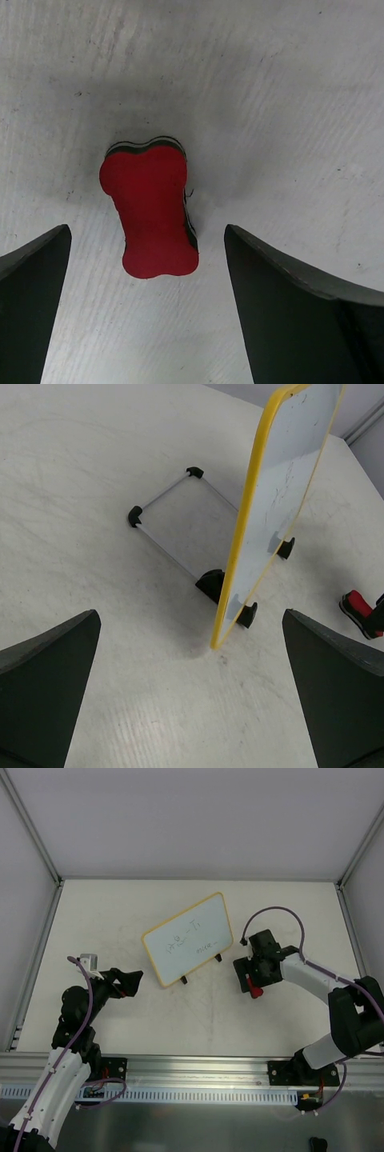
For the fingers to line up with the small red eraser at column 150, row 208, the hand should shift 2 millimetres to the right.
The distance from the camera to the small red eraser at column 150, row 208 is 138 millimetres.
